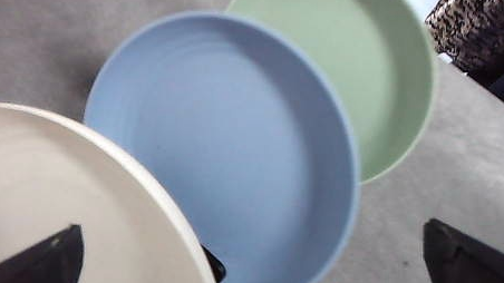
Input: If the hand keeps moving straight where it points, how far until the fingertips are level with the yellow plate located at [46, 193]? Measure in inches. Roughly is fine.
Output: 4 inches
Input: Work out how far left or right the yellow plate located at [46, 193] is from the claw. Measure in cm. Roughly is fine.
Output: left by 10 centimetres
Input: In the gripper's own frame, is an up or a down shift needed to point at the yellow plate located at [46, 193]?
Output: down
